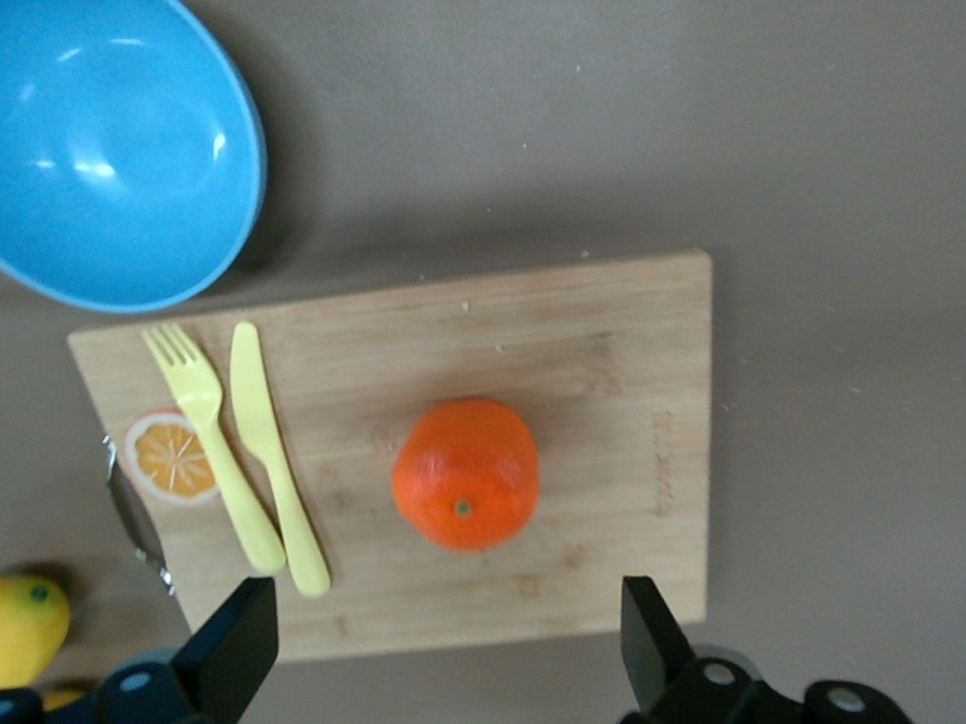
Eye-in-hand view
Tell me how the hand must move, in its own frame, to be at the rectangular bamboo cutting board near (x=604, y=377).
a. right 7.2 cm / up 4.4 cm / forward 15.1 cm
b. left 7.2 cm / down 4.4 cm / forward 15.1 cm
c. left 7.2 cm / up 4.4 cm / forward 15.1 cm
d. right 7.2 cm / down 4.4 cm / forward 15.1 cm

a

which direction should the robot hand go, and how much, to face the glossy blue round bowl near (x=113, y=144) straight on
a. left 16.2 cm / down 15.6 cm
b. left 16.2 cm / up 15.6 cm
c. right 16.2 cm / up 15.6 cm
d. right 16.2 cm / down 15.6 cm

b

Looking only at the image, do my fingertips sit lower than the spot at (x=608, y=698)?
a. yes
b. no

b

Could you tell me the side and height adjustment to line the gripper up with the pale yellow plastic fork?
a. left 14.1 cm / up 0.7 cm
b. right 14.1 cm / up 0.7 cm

a

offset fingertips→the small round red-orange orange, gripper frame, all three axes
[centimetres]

Right 0.0 cm / up 0.6 cm / forward 10.3 cm.

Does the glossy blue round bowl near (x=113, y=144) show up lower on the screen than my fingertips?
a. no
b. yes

a

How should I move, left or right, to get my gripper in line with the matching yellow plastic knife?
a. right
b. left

b

